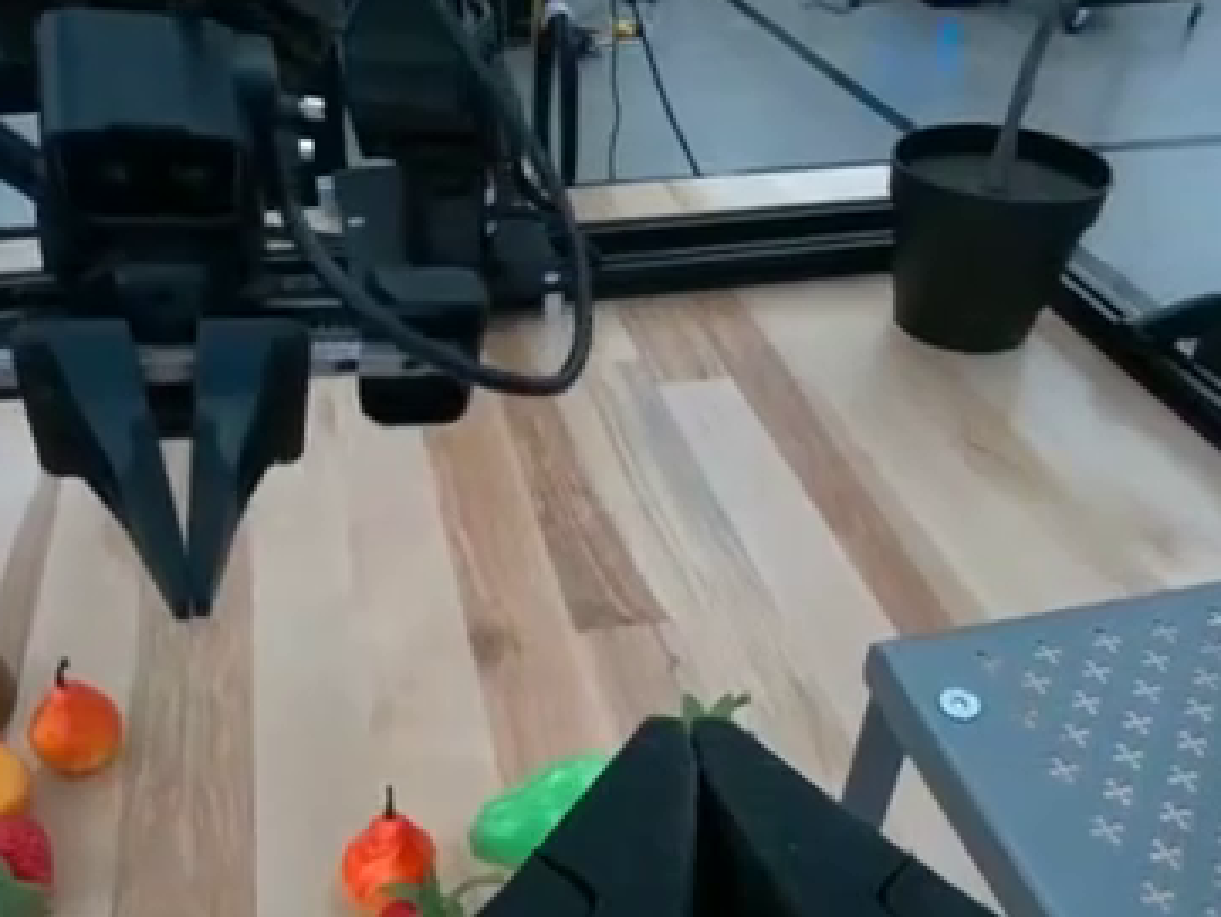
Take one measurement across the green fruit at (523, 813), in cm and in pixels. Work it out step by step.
Actual size ≈ 4.9 cm
Endpoints: (479, 858), (582, 755)
Size in the image = √((582 − 479)² + (858 − 755)²) = 146 px
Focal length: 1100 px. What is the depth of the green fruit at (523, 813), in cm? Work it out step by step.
Depth = focal length × actual size / size in the image = 1100 × 4.9 / 146 = 36.9 cm
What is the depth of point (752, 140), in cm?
334.0
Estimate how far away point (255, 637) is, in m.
0.453
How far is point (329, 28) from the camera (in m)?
0.382
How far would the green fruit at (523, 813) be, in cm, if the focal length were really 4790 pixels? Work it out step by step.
Depth = focal length × actual size / size in the image = 4790 × 4.9 / 146 = 160.8 cm
